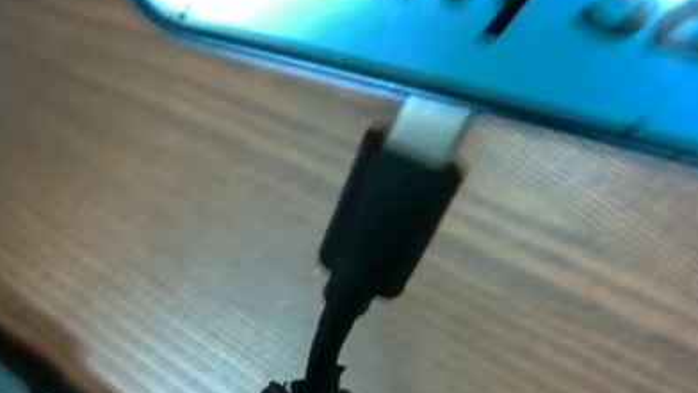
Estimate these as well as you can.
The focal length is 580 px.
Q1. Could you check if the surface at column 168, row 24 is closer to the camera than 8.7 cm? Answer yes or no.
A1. Yes.

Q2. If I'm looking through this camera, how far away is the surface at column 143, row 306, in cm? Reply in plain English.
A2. The z-distance from the camera to the surface at column 143, row 306 is 28.2 cm.

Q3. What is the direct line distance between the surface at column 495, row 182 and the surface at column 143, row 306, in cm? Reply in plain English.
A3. The straight-line distance between the surface at column 495, row 182 and the surface at column 143, row 306 is 17.9 cm.

